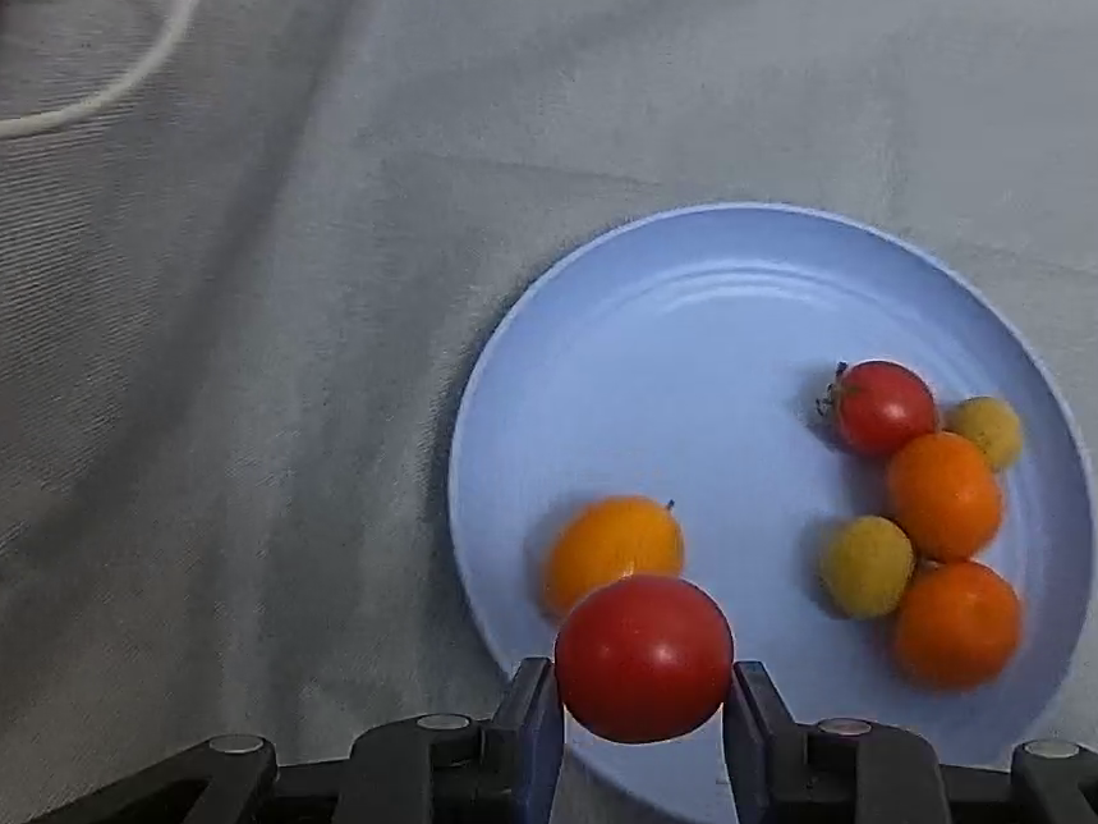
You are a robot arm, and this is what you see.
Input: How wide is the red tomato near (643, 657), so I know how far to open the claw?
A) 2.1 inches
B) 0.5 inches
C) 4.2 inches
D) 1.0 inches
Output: D
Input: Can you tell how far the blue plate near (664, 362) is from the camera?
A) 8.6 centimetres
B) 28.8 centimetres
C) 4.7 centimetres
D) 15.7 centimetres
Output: B
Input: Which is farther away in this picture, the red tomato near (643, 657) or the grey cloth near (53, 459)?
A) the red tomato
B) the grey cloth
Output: B
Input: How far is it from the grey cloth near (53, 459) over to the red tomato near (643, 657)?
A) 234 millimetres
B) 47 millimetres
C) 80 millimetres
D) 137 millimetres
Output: D
